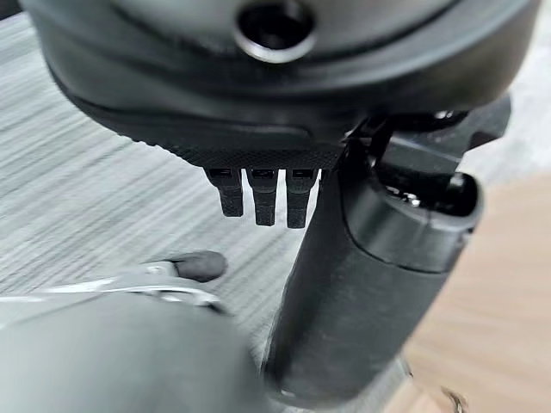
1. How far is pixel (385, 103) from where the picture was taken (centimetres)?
5.0cm
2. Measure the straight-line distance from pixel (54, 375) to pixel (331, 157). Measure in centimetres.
21.8cm
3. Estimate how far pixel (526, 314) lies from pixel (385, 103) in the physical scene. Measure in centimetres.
43.2cm
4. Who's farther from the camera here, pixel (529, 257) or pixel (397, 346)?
Pixel (529, 257)
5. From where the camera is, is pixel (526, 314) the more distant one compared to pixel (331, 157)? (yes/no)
Yes
